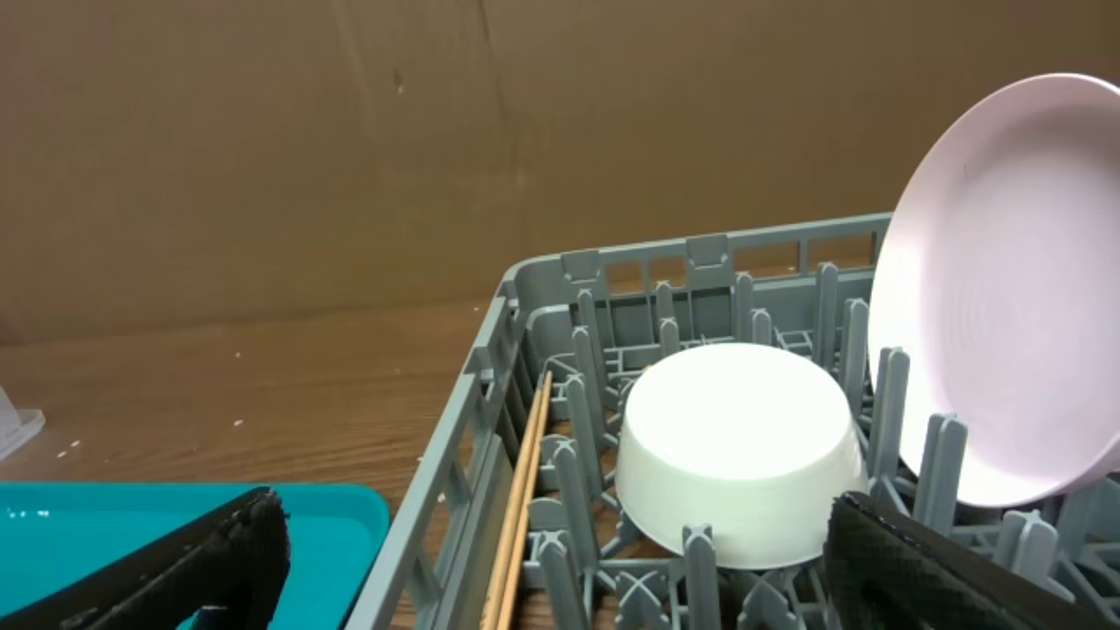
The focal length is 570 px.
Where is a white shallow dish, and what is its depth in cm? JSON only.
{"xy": [998, 287], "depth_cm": 26.1}
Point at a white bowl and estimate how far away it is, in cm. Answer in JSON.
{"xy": [741, 457], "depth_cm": 22.6}
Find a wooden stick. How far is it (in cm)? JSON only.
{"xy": [534, 462], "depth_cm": 35.5}
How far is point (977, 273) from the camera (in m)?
0.27
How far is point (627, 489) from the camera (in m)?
0.26
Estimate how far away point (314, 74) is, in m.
0.57
